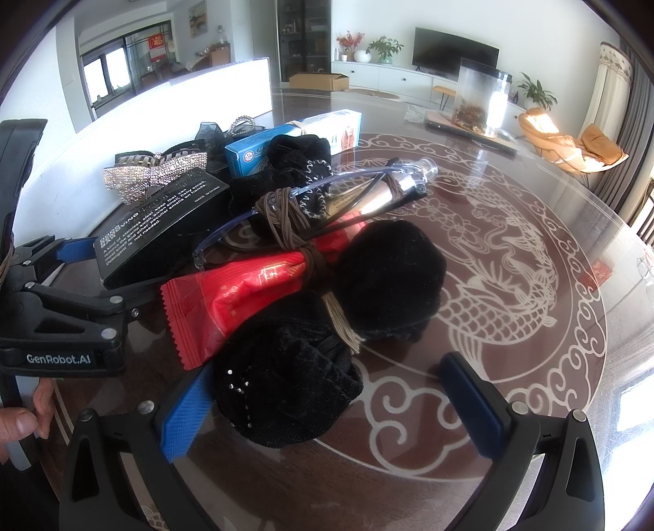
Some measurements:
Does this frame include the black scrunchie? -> Yes.
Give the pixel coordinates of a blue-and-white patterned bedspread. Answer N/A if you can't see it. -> N/A
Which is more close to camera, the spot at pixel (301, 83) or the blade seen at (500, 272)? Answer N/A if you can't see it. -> N/A
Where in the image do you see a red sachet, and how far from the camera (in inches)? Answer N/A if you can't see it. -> (241, 294), 3.9 inches
